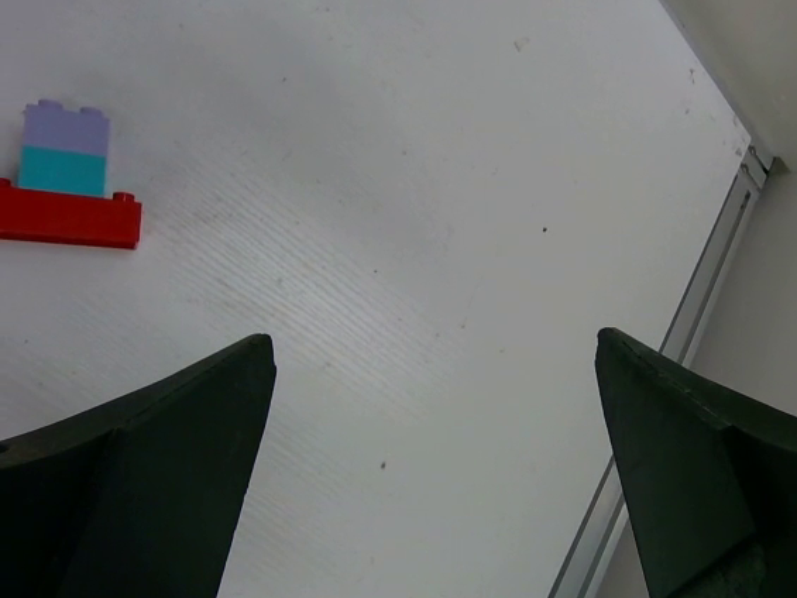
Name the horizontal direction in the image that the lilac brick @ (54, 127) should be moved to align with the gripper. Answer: right
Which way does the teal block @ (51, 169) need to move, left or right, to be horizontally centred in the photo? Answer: right
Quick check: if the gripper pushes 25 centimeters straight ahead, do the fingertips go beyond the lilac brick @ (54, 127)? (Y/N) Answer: Y
